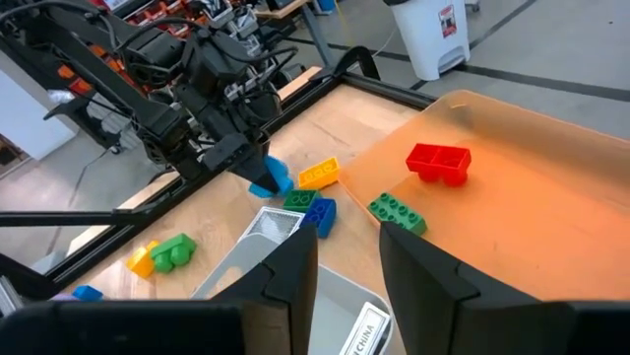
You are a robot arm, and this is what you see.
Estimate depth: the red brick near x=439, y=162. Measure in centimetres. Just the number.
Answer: 35.8
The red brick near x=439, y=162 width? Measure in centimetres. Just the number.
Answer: 4.2
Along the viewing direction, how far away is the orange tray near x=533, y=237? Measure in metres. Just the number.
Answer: 0.285
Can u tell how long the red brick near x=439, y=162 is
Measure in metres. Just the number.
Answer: 0.067
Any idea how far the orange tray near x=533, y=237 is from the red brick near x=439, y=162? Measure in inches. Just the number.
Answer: 4.6
